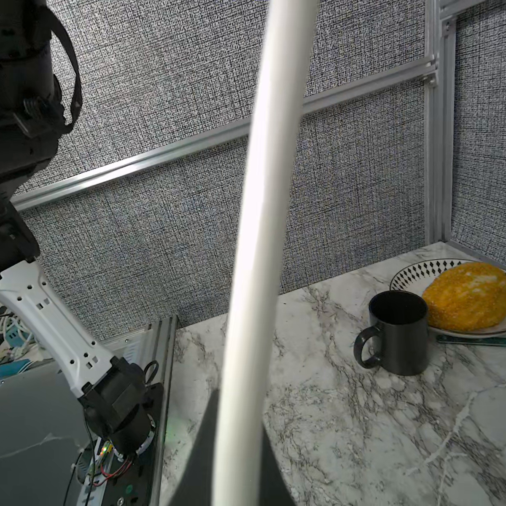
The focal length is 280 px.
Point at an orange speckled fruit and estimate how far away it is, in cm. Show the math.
Location: (468, 296)
Opposite edges: (461, 265), (477, 329)
Span in the image = √((477 − 461)² + (329 − 265)²) = 66 px
Actual span ≈ 10.6 cm
Depth = focal length × actual span / span in the image = 280 × 10.6 / 66 = 45.0 cm
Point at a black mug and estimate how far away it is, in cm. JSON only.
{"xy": [398, 310], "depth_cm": 46.7}
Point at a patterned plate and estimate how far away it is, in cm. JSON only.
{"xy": [412, 280], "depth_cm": 59.7}
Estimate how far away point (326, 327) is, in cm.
58.4
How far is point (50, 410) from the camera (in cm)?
59.8
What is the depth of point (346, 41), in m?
0.592
